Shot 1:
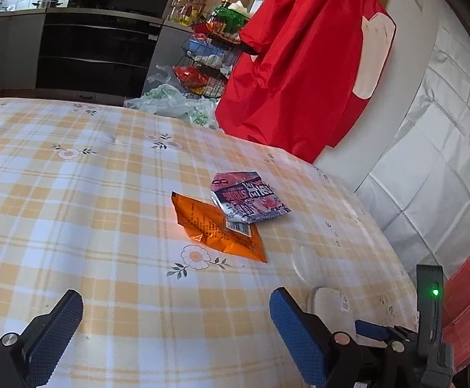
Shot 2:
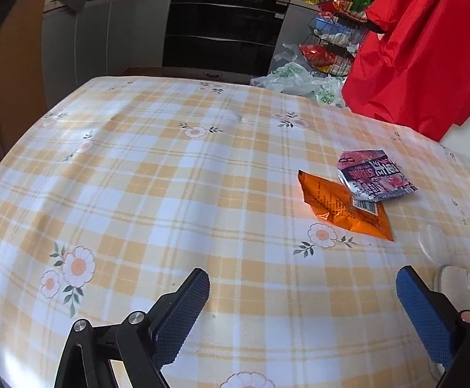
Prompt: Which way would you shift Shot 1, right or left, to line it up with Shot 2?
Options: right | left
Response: right

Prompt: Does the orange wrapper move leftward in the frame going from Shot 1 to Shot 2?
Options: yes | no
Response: no

